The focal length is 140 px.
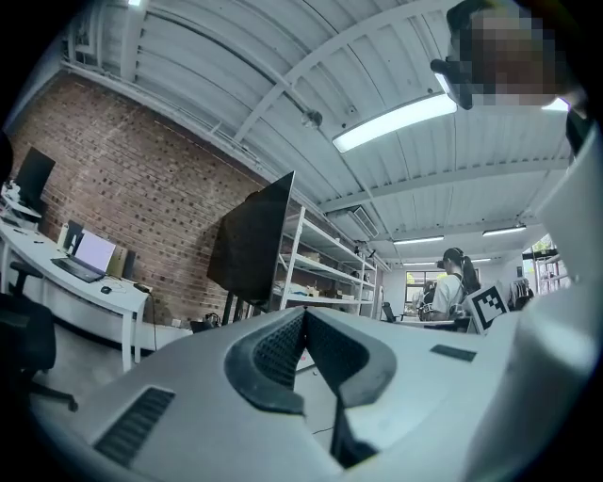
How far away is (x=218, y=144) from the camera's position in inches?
57.93

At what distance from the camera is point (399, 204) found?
2384 millimetres

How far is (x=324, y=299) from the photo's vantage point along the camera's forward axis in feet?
5.616

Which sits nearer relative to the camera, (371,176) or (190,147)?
(190,147)

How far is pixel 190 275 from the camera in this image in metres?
1.243

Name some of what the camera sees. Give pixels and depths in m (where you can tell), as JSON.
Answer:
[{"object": "black screen", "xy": [253, 241], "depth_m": 0.781}, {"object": "person", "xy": [452, 281]}]

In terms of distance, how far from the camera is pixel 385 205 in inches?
99.45

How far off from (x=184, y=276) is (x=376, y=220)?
143.47 inches

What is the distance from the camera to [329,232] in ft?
10.182

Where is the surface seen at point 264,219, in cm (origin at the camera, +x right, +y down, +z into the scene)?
(-20.2, -10.3, 77.1)

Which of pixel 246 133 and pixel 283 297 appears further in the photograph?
pixel 246 133

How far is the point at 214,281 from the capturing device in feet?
3.663

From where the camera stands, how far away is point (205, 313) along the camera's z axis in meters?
1.287

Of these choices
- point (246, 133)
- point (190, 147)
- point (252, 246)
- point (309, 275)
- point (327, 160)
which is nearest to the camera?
point (252, 246)

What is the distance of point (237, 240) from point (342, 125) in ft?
5.506

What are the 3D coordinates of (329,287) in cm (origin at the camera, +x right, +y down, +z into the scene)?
(61.9, 107.1, 293.6)

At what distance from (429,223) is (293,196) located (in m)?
3.140

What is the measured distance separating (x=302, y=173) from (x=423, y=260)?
545.6 centimetres
